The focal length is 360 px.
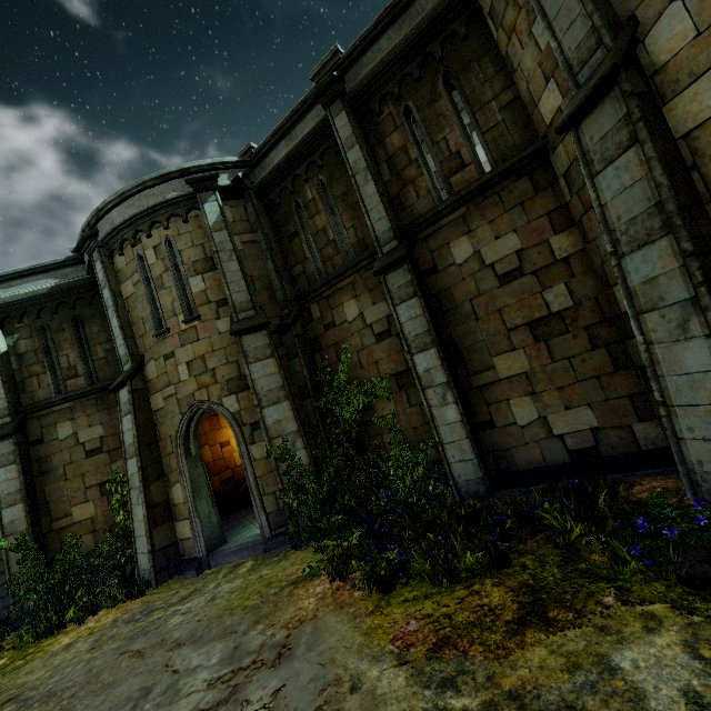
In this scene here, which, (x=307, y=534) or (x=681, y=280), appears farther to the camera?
(x=307, y=534)

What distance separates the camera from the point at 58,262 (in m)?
11.9

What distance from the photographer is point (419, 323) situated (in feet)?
24.5

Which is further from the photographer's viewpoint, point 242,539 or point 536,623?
point 242,539

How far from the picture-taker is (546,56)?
18.9 feet

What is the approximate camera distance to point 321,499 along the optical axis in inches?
317

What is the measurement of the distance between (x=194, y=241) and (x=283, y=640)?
373 inches

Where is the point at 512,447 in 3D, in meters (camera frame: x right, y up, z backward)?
(3.05, -1.78, -6.91)

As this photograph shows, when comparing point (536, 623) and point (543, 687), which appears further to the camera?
point (536, 623)

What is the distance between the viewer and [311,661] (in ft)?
13.0

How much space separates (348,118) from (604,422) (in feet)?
27.2

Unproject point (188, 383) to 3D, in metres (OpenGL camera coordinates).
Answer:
(-4.50, -0.76, -9.56)

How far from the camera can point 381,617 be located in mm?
4309

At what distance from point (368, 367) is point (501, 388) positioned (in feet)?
10.4

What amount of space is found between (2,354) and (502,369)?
14.5 metres

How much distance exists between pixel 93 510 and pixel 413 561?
10306 mm

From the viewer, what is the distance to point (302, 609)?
16.8 ft

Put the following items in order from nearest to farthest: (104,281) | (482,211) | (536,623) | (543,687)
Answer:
(543,687) < (536,623) < (482,211) < (104,281)

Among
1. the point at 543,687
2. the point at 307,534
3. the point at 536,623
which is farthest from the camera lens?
the point at 307,534

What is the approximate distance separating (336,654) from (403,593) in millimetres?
1107

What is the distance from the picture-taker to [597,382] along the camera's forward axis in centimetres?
611

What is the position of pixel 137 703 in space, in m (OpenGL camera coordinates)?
(-2.66, -4.25, -4.34)

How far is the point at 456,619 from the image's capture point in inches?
150
